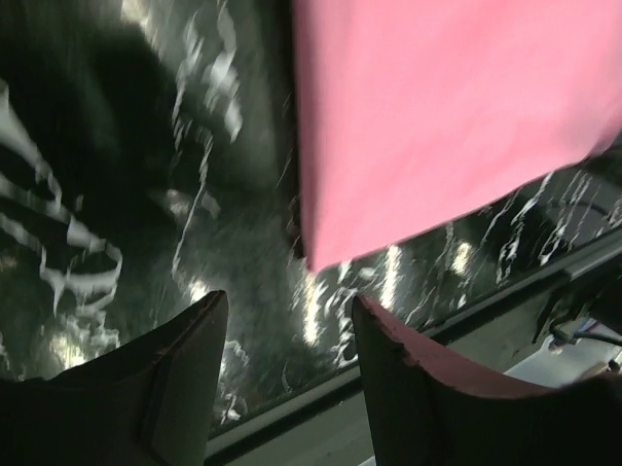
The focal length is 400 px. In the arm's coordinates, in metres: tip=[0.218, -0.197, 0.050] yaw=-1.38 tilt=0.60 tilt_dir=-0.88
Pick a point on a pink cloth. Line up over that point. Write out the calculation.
Pink cloth: at (438, 105)
Spot straight below the gripper: (244, 250)
Gap right in the image ≈ 0.086 m
Gap up in the image ≈ 0.057 m
Image right, in the arm's axes = (cos(yaw), sin(yaw)) = (cos(-1.38), sin(-1.38)) = (0.190, -0.982)
Image up, in the arm's axes = (-sin(yaw), cos(yaw)) = (0.982, 0.190)
Move = gap right × image right + gap up × image up = 0.086 × (0.190, -0.982) + 0.057 × (0.982, 0.190) = (0.072, -0.074) m
New position = tip + move = (0.218, -0.197) + (0.072, -0.074) = (0.290, -0.271) m
Length of the move = √(0.072² + (-0.074)²) = 0.103 m
Lined up already (within 0.02 m)? 0.103 ≥ 0.02, so no
